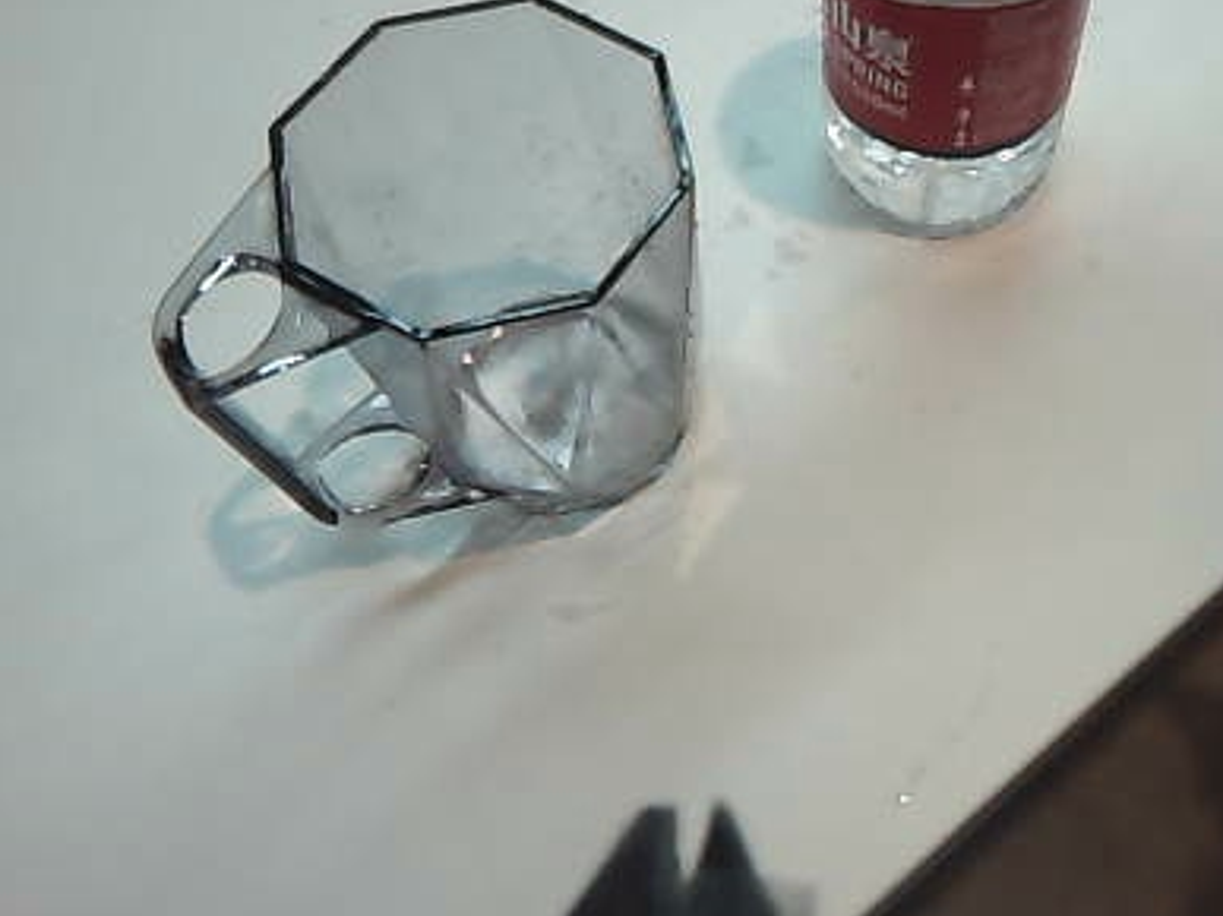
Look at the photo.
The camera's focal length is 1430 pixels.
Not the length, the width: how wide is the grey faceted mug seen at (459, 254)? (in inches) roughly 3.8 inches
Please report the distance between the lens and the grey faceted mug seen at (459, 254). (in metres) Its depth is about 0.357 metres.
